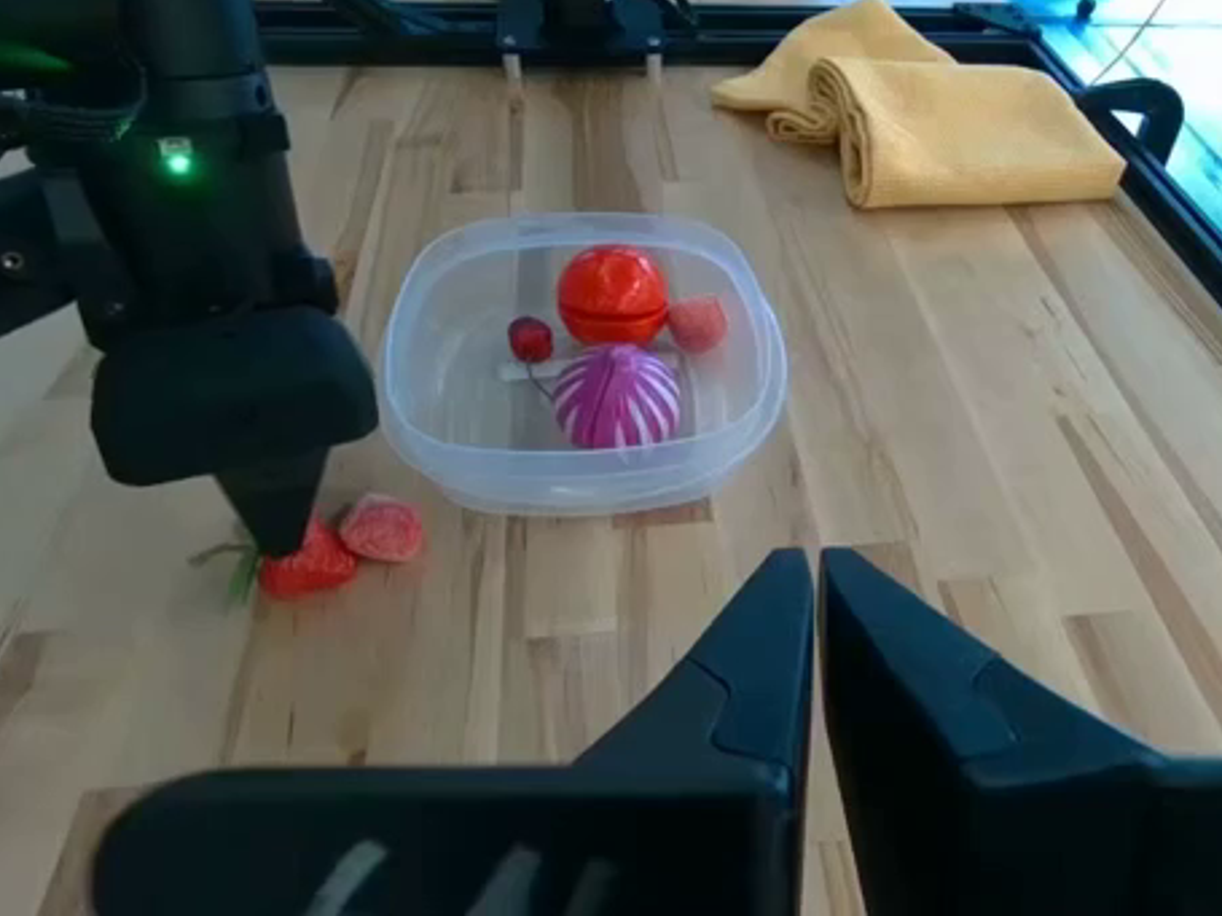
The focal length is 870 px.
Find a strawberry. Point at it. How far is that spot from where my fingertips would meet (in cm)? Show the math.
Where the fingertips would meet: at (823, 585), depth ≈ 10.9 cm
Strawberry: at (380, 525), depth ≈ 34.9 cm
Forward = object depth - fingertip depth = 34.9 - 10.9 = 24.0 cm
Right of the fingertips ≈ -15.4 cm
Down from the fingertips ≈ 1.7 cm
Straight-line distance = √(forward² + right² + down²) = √(24.0² + (-15.4)² + 1.7²) = 28.6 cm
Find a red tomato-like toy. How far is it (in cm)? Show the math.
Location: (611, 294)
Edges: (559, 295), (667, 295)
Span in the image = 667 - 559 = 108 px
Real span ≈ 5.3 cm
Depth = focal length × real span / span in the image = 870 × 5.3 / 108 = 42.7 cm
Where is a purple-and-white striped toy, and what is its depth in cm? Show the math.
Location: (619, 390)
Edges: (554, 396), (678, 396)
Span in the image = 678 - 554 = 124 px
Real span ≈ 5.6 cm
Depth = focal length × real span / span in the image = 870 × 5.6 / 124 = 39.3 cm
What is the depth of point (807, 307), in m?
0.49
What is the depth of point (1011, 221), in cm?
56.9
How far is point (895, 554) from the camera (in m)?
0.37
